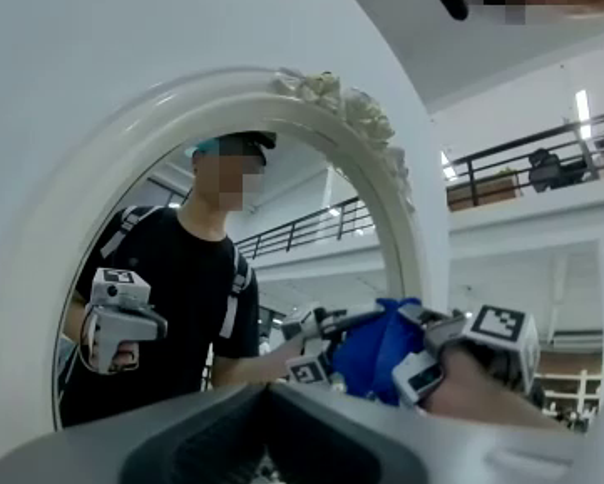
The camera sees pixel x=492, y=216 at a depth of 2238 mm.
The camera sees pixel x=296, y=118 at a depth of 300 mm.
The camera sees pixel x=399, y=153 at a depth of 393 mm.
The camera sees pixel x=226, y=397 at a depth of 85 mm.
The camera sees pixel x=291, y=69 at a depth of 283 mm.
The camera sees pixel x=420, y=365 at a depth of 264 mm.
